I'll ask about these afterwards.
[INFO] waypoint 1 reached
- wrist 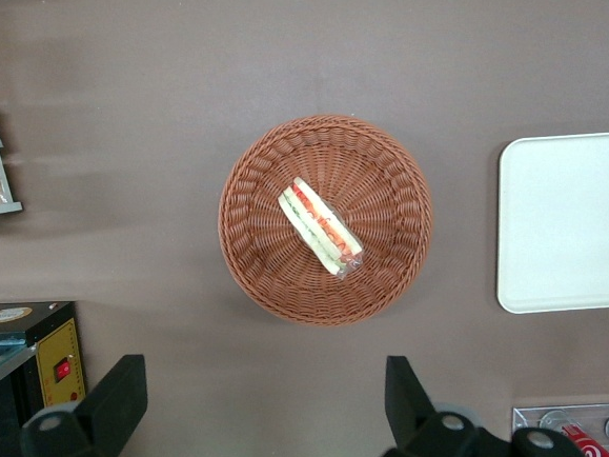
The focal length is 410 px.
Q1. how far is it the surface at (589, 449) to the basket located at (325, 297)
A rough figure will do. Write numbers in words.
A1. Four hundred fifty-six millimetres.

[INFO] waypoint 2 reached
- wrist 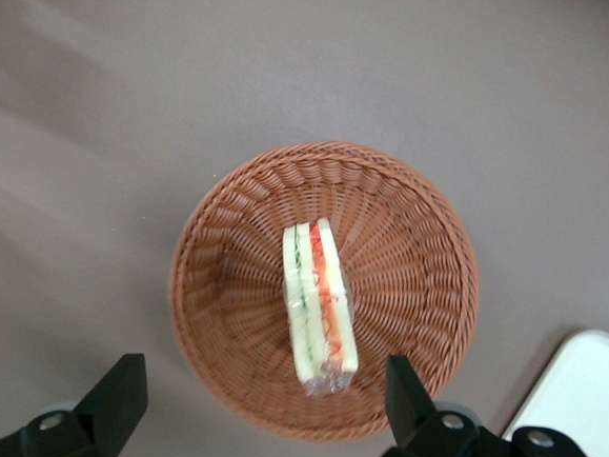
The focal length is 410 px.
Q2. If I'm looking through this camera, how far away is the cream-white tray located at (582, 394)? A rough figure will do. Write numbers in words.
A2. Four hundred fifty millimetres.

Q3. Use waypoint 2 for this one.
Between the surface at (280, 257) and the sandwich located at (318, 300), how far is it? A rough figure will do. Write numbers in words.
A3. Eighty-eight millimetres.

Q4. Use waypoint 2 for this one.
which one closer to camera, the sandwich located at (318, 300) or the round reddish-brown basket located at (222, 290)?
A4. The sandwich.

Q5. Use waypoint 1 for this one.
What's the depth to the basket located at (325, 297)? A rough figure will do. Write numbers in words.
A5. Six hundred sixteen millimetres.

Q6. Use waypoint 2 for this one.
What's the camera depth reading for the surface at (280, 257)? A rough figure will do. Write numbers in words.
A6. Four hundred twenty-three millimetres.

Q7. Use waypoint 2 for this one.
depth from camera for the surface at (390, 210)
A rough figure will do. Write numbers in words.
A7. Four hundred twenty-one millimetres.

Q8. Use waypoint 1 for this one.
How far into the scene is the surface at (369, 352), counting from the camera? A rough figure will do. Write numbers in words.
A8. Six hundred fifty millimetres.

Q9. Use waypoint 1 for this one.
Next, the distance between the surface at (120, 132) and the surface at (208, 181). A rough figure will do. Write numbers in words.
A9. One hundred forty-six millimetres.

